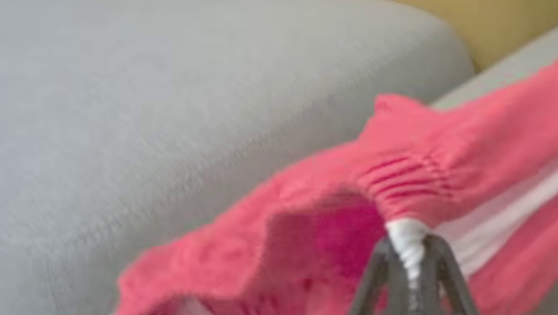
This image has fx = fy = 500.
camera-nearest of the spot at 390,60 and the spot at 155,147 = spot at 155,147
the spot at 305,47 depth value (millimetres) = 550
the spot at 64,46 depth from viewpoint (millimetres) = 655
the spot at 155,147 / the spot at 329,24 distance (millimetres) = 262
